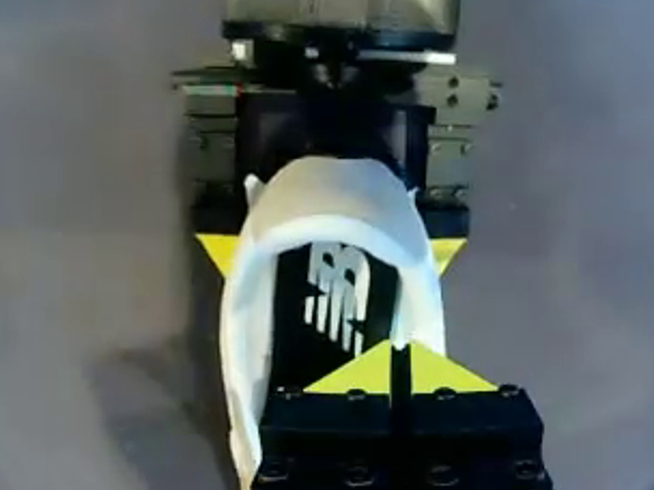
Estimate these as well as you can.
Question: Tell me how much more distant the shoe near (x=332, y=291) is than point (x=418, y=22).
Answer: About 117 mm.

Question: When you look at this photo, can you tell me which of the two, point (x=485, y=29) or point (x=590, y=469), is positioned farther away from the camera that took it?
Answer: Point (x=590, y=469).

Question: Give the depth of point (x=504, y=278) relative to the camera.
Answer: About 251 mm.

